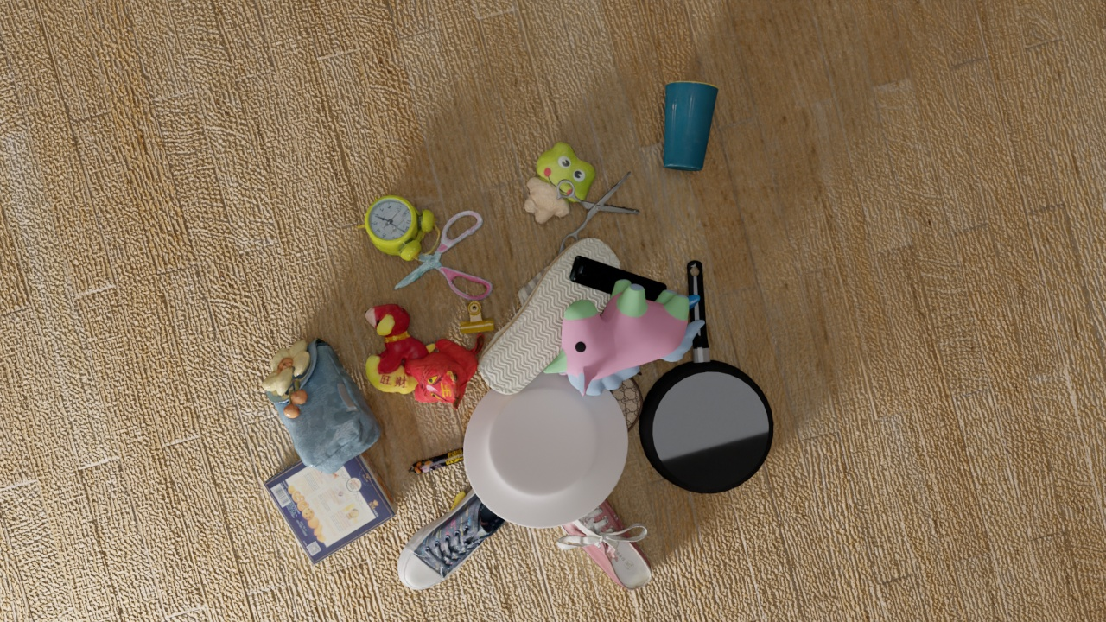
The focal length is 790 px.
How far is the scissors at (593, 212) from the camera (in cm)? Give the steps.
Edges: (557, 251), (638, 209)
Physical span across the line of sight ~ 13.6 cm
Span in the image = sqrt((638 - 557)**2 + (251 - 209)**2) = 91 px
Depth = focal length * physical span / span in the image = 790 * 13.6 / 91 = 118.1 cm
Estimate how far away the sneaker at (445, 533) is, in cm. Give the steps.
Edges: (402, 583), (484, 505)
Physical span across the line of sight ~ 16.6 cm
Span in the image = sqrt((484 - 402)**2 + (583 - 505)**2) = 113 px
Depth = focal length * physical span / span in the image = 790 * 16.6 / 113 = 116.1 cm
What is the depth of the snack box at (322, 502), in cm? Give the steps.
Edges: (287, 523), (372, 470)
Physical span across the line of sight ~ 14.9 cm
Span in the image = sqrt((372 - 287)**2 + (523 - 470)**2) = 100 px
Depth = focal length * physical span / span in the image = 790 * 14.9 / 100 = 117.7 cm
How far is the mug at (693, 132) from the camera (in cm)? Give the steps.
Edges: (691, 81), (686, 170)
Physical span across the line of sight ~ 13.3 cm
Span in the image = sqrt((691 - 686)**2 + (170 - 81)**2) = 89 px
Depth = focal length * physical span / span in the image = 790 * 13.3 / 89 = 118.1 cm
